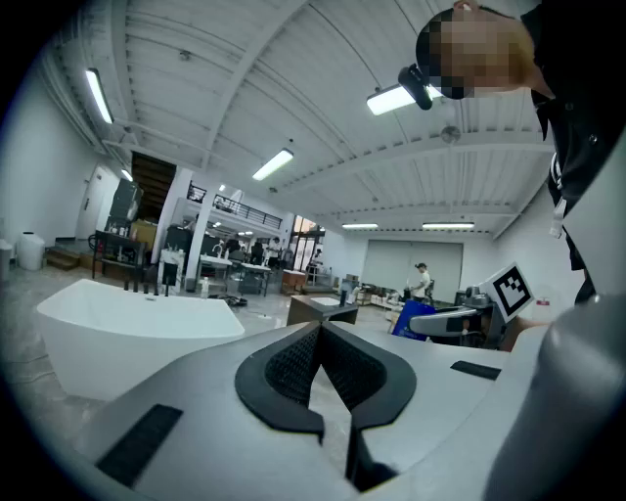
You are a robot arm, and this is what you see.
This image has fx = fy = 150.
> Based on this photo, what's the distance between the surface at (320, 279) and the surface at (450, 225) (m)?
approx. 4.76 m
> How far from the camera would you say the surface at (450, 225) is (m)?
approx. 2.81 m
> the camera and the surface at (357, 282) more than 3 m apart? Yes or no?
yes
